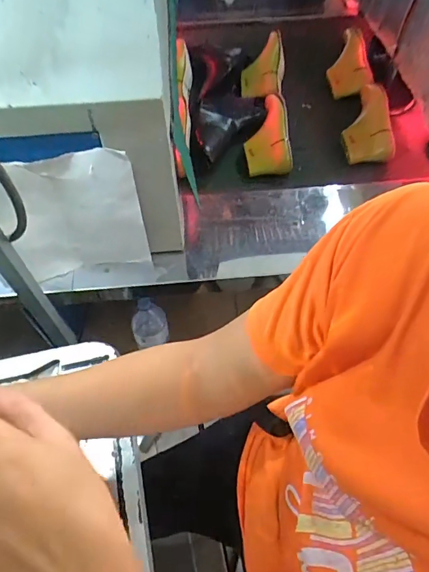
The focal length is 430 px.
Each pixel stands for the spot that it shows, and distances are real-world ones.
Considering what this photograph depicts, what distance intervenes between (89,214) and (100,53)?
0.845 ft

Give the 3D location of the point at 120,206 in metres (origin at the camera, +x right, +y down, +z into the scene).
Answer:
(-0.164, -0.140, 0.746)

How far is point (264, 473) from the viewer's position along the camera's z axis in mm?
486

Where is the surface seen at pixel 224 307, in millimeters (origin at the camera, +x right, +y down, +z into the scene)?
(22, 47, 915)

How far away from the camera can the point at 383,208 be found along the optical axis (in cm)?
29.4

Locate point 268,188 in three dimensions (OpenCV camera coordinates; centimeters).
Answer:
(12.3, -22.0, 96.2)

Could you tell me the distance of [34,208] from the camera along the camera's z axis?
719 millimetres

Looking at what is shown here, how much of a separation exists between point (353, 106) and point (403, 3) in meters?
0.281

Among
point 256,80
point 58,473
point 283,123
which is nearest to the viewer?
point 58,473

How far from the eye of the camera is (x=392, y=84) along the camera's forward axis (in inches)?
42.33

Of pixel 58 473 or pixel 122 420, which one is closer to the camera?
pixel 58 473

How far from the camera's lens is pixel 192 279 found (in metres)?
0.844

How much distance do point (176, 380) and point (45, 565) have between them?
22.9 cm

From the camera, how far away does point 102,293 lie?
0.851 meters

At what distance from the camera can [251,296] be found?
0.887 m

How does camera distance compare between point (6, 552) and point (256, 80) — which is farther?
point (256, 80)

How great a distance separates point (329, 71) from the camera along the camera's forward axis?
1126 mm

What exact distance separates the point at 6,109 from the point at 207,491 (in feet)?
1.940

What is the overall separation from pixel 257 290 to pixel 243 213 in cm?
17.6

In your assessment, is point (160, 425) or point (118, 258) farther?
point (118, 258)

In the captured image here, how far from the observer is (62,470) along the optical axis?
209mm

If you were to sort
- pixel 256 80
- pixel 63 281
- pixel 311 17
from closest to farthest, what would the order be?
1. pixel 63 281
2. pixel 256 80
3. pixel 311 17

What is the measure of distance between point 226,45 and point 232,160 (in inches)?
20.24
